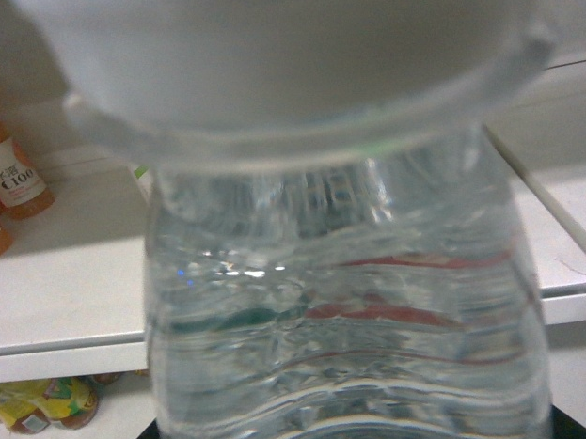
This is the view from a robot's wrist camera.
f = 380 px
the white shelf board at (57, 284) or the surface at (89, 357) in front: the surface at (89, 357)
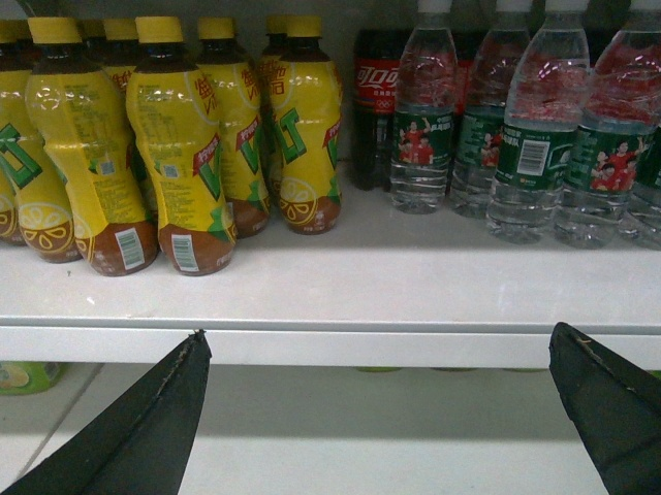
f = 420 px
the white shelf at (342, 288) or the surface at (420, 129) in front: the white shelf at (342, 288)
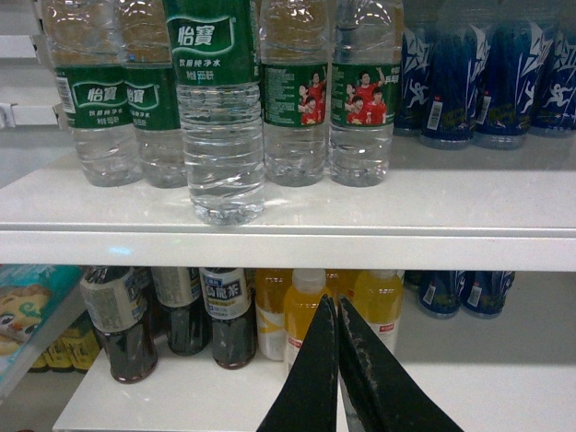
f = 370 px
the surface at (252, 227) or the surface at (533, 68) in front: the surface at (252, 227)
